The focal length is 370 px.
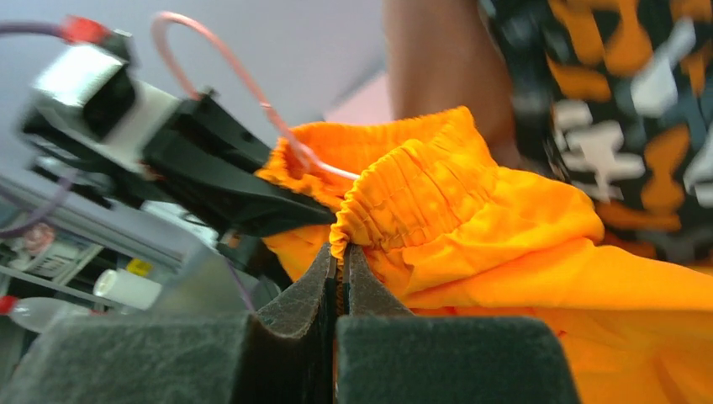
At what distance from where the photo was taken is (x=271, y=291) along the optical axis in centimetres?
62.8

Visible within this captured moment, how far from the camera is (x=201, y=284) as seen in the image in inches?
29.23

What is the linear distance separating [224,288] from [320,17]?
553 mm

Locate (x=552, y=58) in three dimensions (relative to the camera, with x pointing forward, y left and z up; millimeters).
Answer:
(227, -122, 92)

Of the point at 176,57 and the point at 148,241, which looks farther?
the point at 148,241

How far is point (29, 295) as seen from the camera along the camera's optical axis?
2.058 meters

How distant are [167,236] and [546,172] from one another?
762 mm

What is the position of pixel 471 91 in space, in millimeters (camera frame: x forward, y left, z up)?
(398, -124, 124)

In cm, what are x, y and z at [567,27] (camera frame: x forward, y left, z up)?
(20.9, -12.1, 10.3)

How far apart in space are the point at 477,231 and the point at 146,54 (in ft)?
2.171

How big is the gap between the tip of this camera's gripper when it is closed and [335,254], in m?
0.021

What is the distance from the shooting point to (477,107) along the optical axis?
0.417 metres

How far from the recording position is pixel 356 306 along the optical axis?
0.273ft

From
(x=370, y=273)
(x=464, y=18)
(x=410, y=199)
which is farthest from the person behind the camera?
(x=464, y=18)

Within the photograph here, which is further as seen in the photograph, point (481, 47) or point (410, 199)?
point (481, 47)

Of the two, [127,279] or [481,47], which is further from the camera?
[127,279]

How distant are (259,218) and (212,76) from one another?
514 mm

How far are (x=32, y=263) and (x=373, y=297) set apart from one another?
2643mm

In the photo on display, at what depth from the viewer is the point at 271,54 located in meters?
0.697

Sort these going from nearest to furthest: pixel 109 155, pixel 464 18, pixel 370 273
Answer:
1. pixel 370 273
2. pixel 109 155
3. pixel 464 18

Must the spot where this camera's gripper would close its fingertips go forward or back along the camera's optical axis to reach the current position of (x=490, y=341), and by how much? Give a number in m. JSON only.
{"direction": "back", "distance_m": 0.117}

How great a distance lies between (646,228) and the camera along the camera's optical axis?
0.880 feet

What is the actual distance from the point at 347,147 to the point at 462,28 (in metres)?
0.208

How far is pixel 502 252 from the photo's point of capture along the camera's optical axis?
0.508ft

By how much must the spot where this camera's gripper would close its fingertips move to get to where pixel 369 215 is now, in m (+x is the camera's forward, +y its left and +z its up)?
(0.001, -0.010, 0.015)

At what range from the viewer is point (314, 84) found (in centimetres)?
76.8

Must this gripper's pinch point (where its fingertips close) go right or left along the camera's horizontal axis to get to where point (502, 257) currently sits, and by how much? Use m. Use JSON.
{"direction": "right", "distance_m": 0.067}
